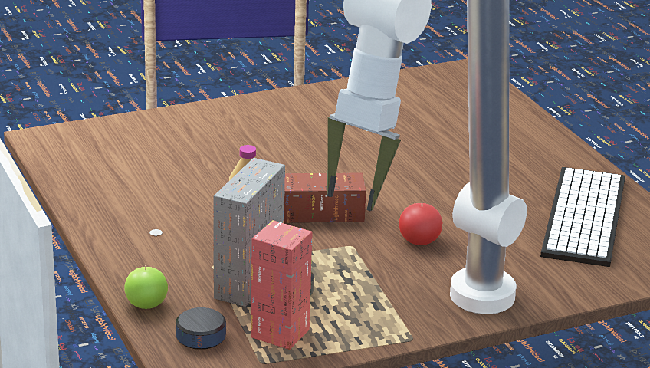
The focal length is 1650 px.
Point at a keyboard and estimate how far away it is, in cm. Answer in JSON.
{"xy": [584, 217], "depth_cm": 319.9}
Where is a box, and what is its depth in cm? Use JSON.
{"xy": [280, 284], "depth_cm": 273.4}
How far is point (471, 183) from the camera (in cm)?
282.5
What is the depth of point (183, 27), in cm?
412.7
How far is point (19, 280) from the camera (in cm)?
256.6
